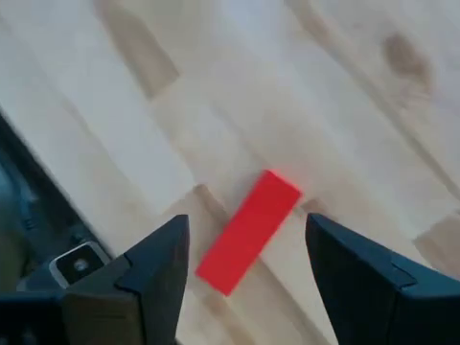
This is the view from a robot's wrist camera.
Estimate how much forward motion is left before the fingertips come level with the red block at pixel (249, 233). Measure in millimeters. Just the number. 88
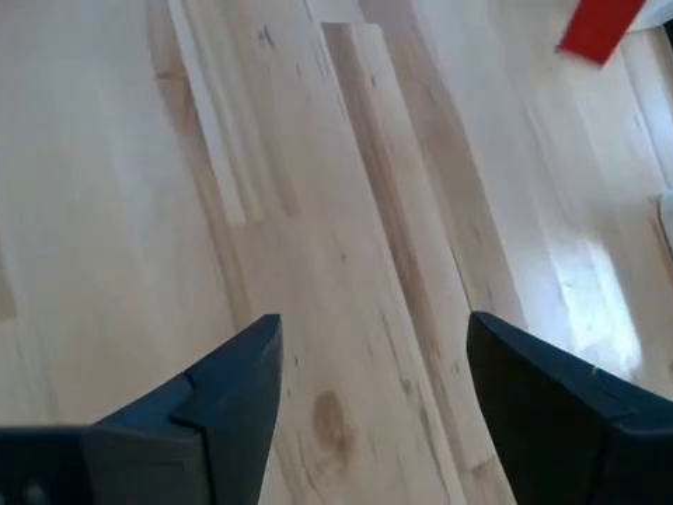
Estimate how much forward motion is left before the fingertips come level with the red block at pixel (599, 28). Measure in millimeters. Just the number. 165
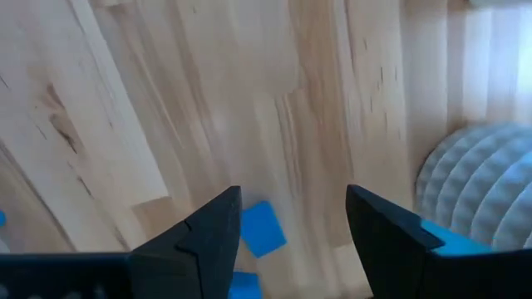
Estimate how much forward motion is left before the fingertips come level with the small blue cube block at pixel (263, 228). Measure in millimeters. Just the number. 95
